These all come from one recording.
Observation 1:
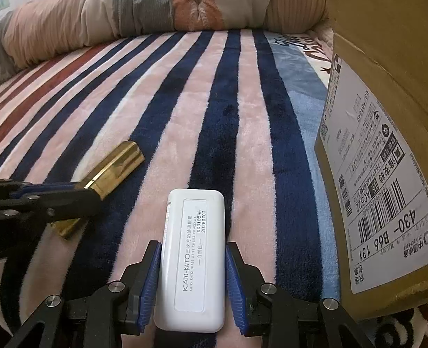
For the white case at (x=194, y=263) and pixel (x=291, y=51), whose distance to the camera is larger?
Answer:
Pixel (x=291, y=51) is further away.
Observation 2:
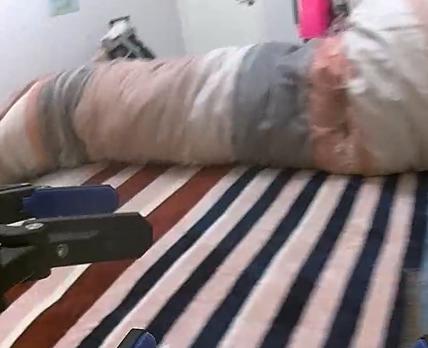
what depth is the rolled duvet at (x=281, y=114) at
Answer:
The rolled duvet at (x=281, y=114) sits about 62.8 cm away.
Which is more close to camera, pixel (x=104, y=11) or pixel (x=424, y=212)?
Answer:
It's pixel (x=424, y=212).
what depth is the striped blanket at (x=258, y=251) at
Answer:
Maybe 48.4 cm.
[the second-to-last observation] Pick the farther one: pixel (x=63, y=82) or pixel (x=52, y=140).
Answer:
Pixel (x=63, y=82) is the farther one.
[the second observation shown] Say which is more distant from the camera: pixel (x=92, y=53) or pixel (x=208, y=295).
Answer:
Pixel (x=92, y=53) is more distant.
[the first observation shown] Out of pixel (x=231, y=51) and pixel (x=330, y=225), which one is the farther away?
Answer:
Pixel (x=231, y=51) is deeper.
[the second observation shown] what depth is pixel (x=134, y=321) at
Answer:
I'd say 40.2 cm.
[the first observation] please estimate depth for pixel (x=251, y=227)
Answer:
Maybe 13.3 cm.
